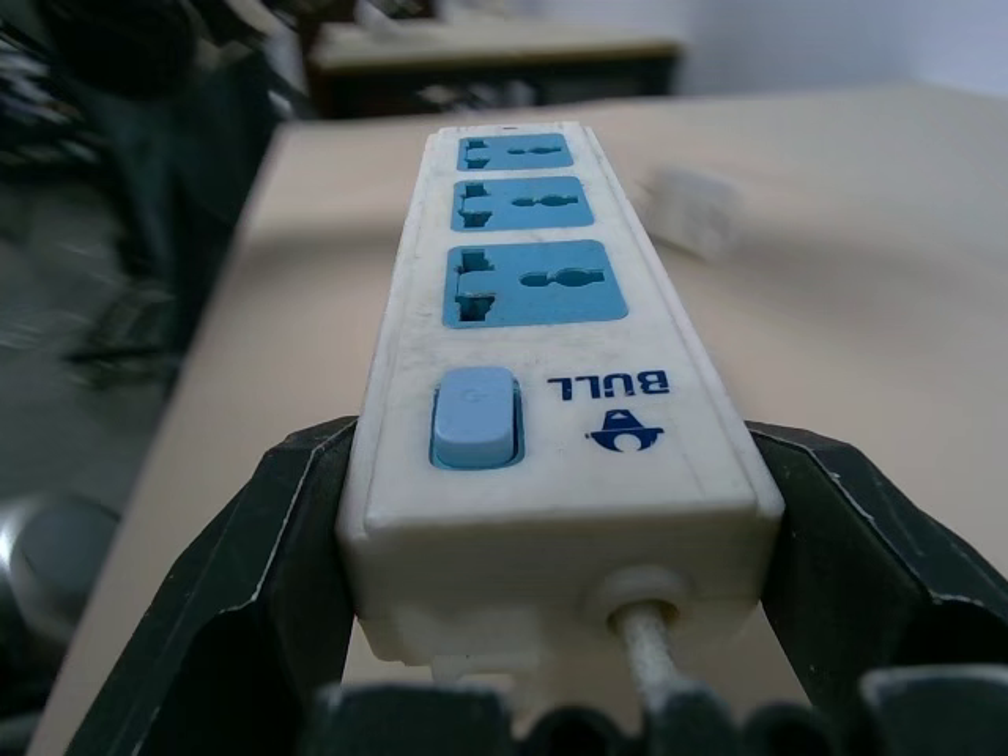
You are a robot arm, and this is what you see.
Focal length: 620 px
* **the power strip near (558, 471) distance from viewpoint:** 7 centimeters
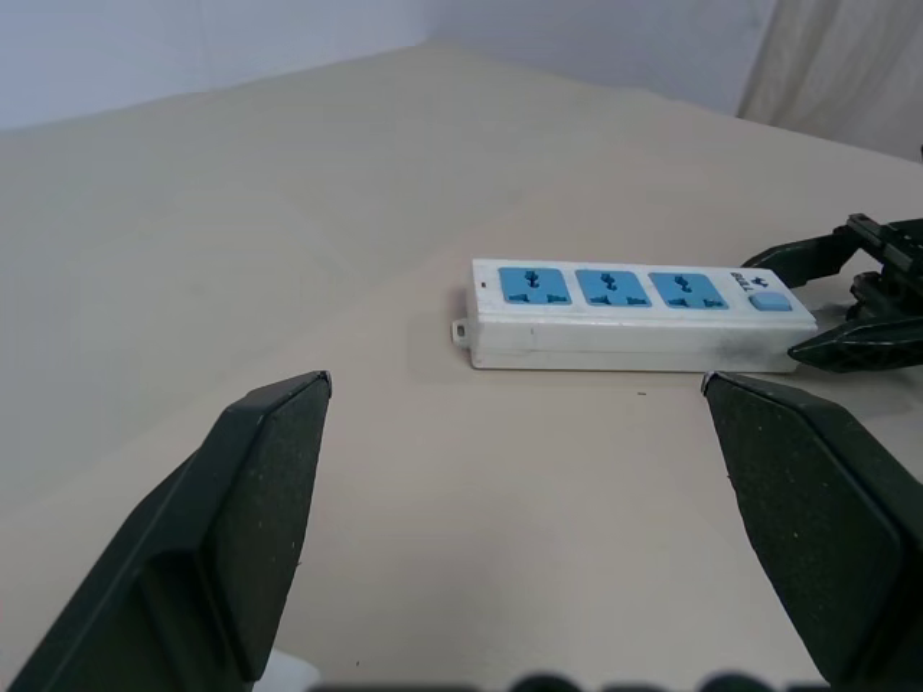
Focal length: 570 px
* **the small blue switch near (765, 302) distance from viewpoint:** 29 centimeters
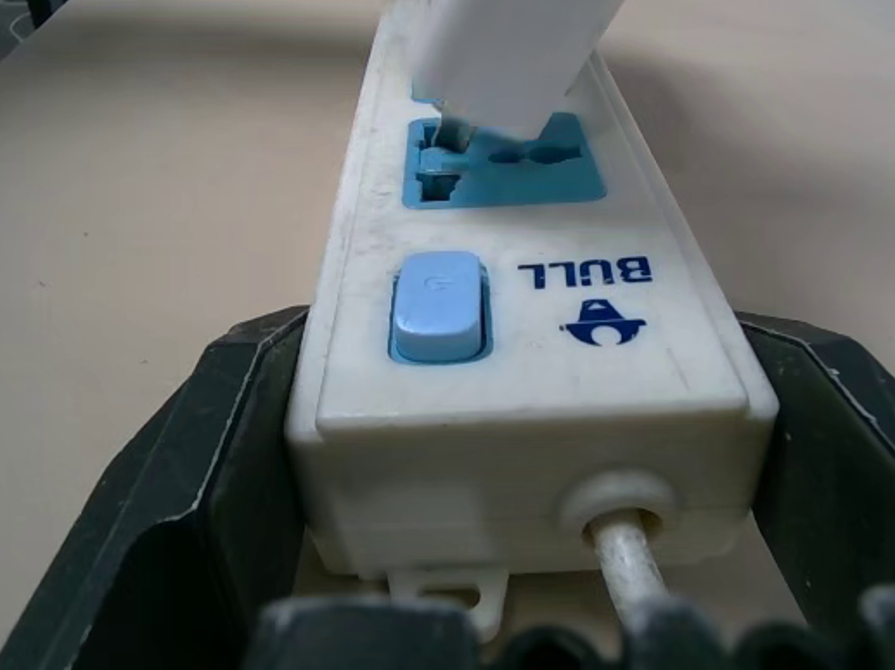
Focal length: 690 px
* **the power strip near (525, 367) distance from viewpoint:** 8 centimeters
